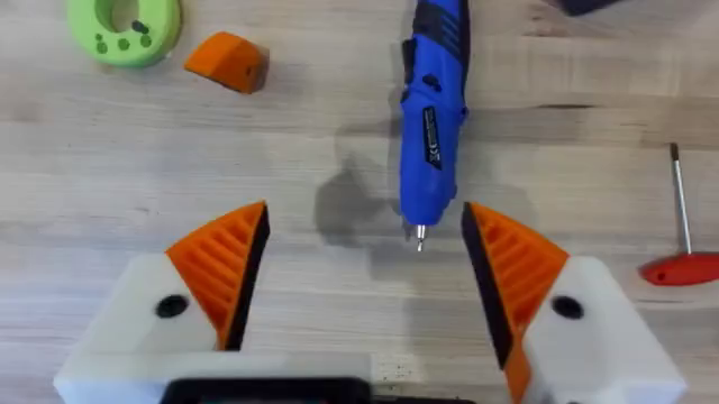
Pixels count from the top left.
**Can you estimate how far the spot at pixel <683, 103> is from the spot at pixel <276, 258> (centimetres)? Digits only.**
38.7

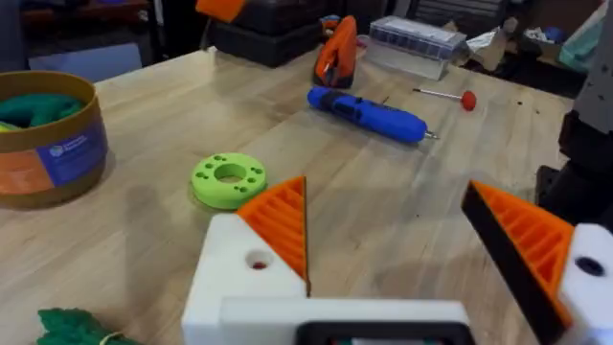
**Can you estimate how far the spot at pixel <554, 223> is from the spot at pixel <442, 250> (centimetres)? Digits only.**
23.0

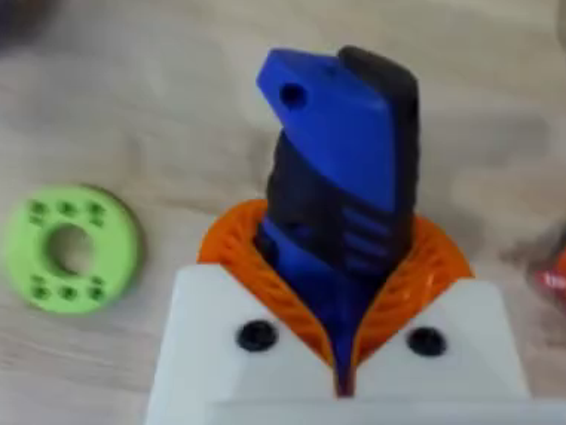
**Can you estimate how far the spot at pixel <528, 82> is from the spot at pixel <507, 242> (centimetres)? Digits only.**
12.2

